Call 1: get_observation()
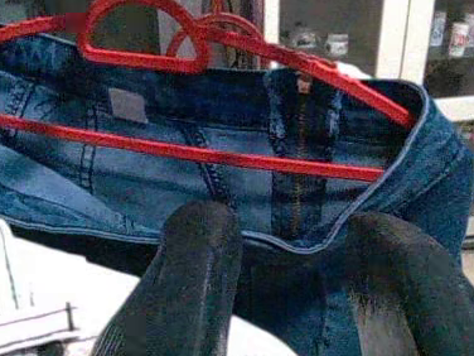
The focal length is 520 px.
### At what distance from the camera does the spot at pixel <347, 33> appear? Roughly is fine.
104 centimetres

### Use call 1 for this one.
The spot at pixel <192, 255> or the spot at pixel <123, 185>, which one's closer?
The spot at pixel <192, 255>

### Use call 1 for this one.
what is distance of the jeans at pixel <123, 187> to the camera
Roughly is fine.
30 centimetres

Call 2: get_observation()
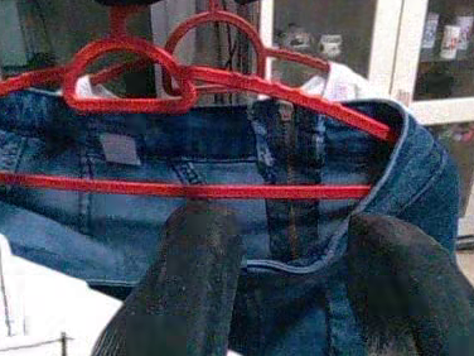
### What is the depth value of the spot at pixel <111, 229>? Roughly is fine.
29 centimetres

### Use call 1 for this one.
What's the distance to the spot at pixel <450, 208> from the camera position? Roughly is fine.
26 centimetres

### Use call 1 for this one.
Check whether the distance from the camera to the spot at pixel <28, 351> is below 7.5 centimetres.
No

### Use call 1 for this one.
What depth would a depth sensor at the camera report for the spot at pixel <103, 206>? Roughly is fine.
30 centimetres

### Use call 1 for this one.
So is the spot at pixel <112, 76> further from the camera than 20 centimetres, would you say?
Yes

